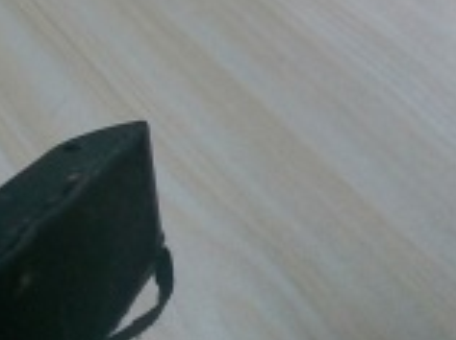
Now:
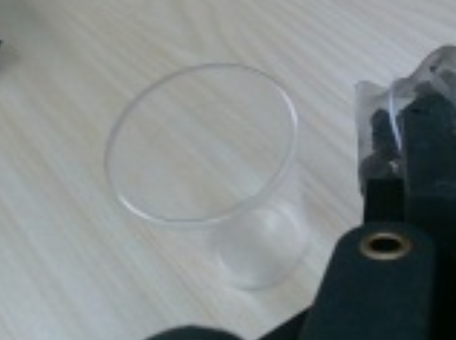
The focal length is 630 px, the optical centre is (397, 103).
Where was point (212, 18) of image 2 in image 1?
out of view
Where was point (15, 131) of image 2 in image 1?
out of view
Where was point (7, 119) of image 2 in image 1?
out of view
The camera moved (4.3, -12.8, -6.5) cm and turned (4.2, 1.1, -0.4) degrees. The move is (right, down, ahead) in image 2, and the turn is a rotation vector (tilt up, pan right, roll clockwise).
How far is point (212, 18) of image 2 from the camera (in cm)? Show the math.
Same point in image 1: out of view, so can't triangulate
Depth ≈ 39.3 cm
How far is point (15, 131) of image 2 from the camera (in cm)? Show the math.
Same point in image 1: out of view, so can't triangulate
Depth ≈ 35.0 cm
